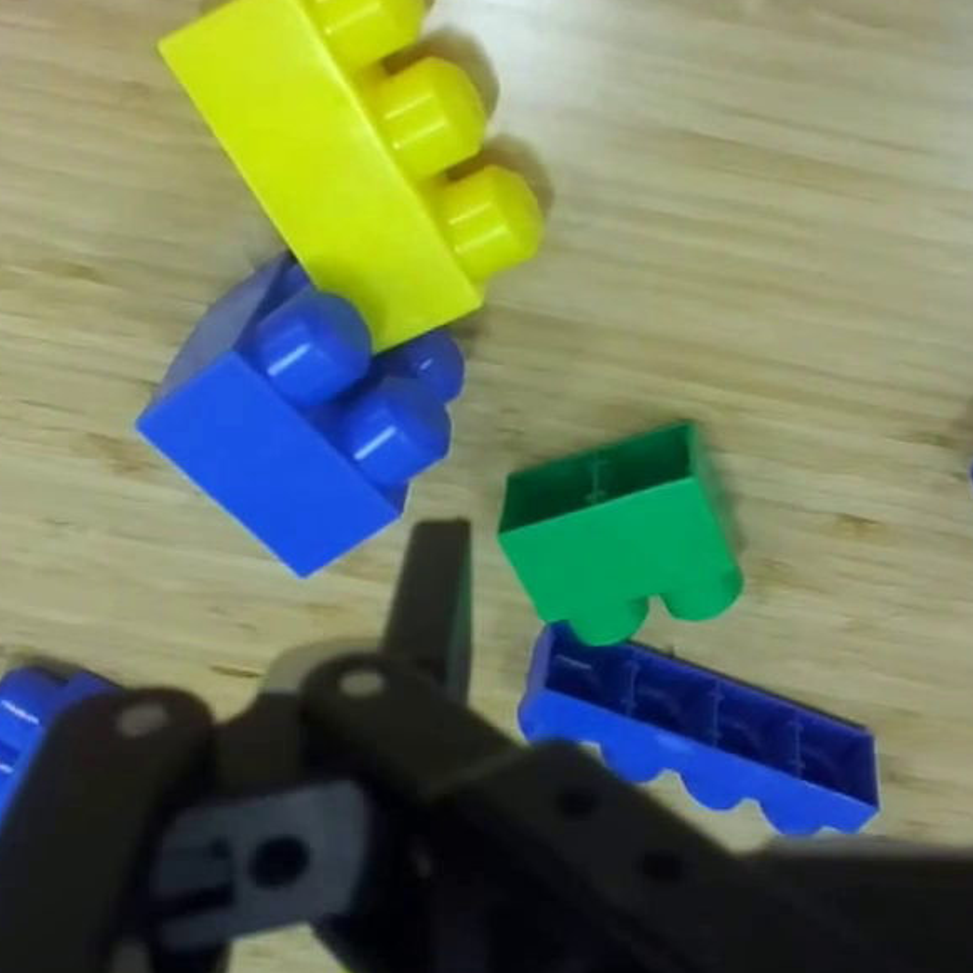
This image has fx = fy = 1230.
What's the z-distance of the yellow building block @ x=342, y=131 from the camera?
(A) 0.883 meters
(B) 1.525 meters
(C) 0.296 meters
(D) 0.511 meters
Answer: (C)
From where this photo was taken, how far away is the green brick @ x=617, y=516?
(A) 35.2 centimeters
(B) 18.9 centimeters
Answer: (A)
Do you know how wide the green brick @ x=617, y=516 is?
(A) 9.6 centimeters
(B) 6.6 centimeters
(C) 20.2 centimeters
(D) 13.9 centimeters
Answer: (B)
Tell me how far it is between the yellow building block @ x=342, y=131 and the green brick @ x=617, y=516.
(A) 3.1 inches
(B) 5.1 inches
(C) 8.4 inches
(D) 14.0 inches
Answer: (B)
